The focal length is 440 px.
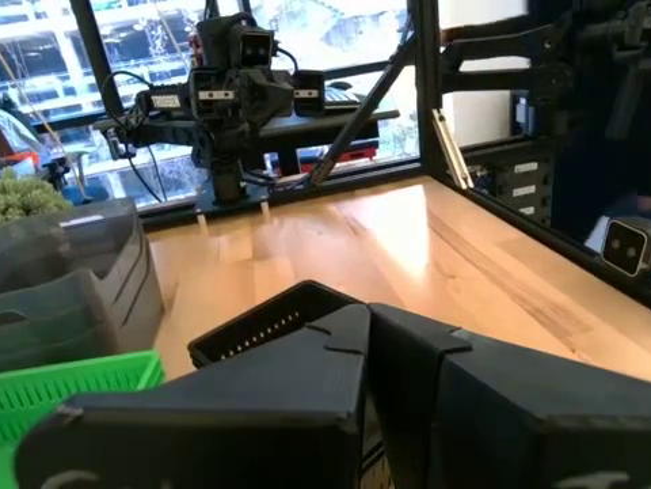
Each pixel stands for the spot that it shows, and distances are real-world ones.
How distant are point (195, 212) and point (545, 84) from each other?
66.8 centimetres

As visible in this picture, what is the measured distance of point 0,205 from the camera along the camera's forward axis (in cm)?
58.6

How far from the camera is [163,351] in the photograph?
0.430m

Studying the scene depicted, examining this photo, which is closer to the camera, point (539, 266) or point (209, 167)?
point (539, 266)

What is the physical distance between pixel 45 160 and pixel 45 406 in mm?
2198

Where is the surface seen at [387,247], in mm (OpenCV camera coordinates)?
(80, 5, 574)

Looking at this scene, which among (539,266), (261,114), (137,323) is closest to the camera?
(137,323)

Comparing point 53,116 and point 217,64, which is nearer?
point 217,64

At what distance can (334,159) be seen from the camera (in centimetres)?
78.4

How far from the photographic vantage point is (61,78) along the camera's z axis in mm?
2942

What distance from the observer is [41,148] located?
226.0cm

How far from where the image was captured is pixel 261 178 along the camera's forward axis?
2.817ft

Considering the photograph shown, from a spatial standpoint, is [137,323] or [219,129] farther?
[219,129]

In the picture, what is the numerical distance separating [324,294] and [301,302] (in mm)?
23

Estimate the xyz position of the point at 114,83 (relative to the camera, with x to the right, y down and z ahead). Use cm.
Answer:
(-56.3, -42.9, 116.8)

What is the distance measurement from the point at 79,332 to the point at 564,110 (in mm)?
886

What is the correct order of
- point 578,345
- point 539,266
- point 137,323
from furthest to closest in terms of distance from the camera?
1. point 539,266
2. point 137,323
3. point 578,345

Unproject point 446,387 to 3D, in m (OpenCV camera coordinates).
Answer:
(0.017, 0.021, 0.063)

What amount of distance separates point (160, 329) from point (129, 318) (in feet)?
0.315

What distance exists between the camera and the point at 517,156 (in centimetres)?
84.1

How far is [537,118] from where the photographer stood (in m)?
0.870

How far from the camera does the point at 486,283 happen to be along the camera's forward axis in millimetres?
458

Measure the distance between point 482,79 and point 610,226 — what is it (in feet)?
1.720
